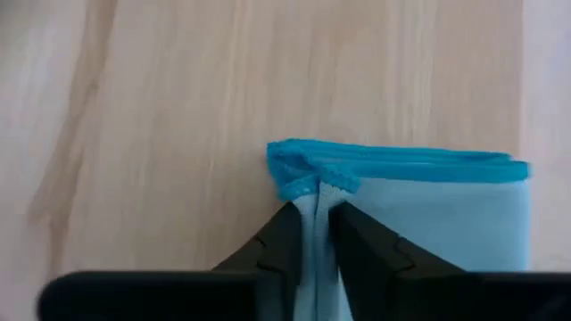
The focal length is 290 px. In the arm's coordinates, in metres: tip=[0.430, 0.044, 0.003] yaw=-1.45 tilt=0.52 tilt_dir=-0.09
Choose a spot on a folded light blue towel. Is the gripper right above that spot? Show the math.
Folded light blue towel: pixel (419, 214)
Spot straight below the gripper: (314, 210)
Offset right in the image ≈ 0.042 m
Offset up in the image ≈ -0.002 m
Image right, in the arm's axes = (cos(yaw), sin(yaw)) = (cos(-1.45), sin(-1.45)) = (0.121, -0.993)
Image up, in the arm's axes = (-sin(yaw), cos(yaw)) = (0.993, 0.121)
Move = offset right × image right + offset up × image up = 0.042 × (0.121, -0.993) + (-0.002) × (0.993, 0.121) = (0.003, -0.042) m
New position = tip + move = (0.430, 0.044) + (0.003, -0.042) = (0.433, 0.002) m
Length of the move = √(0.003² + (-0.042)²) = 0.042 m
Lined up (within 0.02 m)? 0.042 ≥ 0.02, so no
